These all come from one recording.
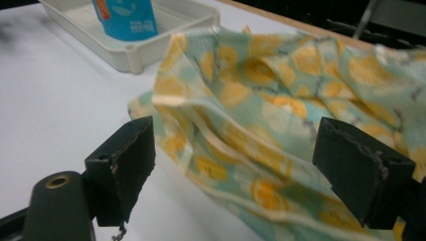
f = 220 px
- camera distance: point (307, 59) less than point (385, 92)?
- no
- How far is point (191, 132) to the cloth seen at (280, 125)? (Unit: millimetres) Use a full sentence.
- In the real scene, point (191, 132) and the cloth seen at (280, 125) are separated by 69 millimeters, point to point.
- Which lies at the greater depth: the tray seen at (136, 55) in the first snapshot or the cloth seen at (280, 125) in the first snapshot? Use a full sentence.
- Between the tray seen at (136, 55) in the first snapshot and the cloth seen at (280, 125) in the first snapshot, the more distant from the lens is the tray.
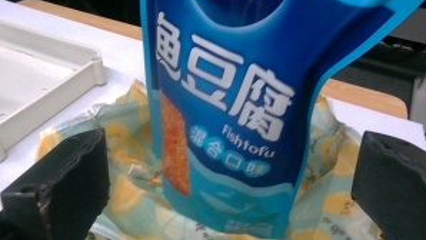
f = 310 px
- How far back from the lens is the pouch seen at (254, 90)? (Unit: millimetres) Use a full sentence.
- The pouch seen at (254, 90) lies at roughly 170 millimeters from the camera.
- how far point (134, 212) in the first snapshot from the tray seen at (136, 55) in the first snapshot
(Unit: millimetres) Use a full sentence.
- As the crow flies, point (134, 212) in the first snapshot to the tray seen at (136, 55) in the first snapshot is 200 millimeters.
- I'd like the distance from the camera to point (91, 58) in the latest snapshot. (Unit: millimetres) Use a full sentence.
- The photo places point (91, 58) in the latest snapshot at a depth of 407 millimeters.
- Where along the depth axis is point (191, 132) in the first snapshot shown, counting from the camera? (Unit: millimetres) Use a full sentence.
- The range from the camera to point (191, 132) in the first snapshot shown is 171 millimeters.
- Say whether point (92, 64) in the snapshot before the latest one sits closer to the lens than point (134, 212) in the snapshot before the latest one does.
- no
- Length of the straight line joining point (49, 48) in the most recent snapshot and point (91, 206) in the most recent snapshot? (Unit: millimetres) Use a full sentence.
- Point (49, 48) in the most recent snapshot and point (91, 206) in the most recent snapshot are 448 millimeters apart.
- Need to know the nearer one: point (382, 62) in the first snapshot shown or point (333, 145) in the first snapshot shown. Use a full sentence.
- Point (382, 62) in the first snapshot shown and point (333, 145) in the first snapshot shown differ in depth, and the closer of them is point (333, 145) in the first snapshot shown.
